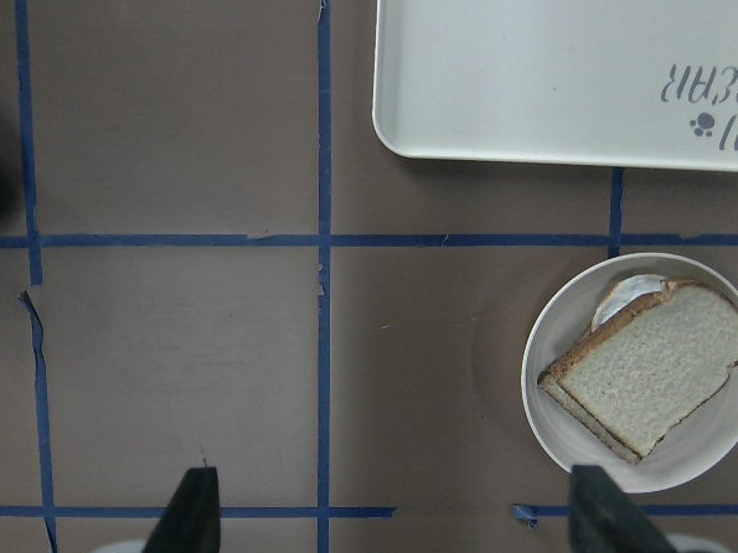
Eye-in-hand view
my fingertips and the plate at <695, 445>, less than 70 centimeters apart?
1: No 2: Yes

2

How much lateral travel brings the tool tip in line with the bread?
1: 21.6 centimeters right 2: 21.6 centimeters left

1

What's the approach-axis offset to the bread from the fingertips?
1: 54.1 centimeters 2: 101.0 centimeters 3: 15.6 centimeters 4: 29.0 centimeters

4

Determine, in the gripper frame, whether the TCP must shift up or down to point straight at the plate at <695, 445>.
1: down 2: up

1

